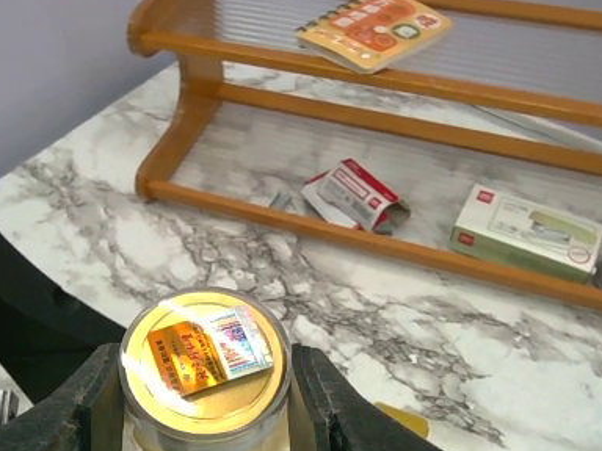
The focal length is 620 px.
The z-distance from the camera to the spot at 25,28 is 64cm.
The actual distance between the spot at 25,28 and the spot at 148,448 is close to 62cm.
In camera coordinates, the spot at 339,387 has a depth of 11cm.
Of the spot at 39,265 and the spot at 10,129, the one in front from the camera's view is the spot at 39,265.
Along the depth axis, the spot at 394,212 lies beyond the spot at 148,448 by 44cm.
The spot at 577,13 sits 53cm from the camera.
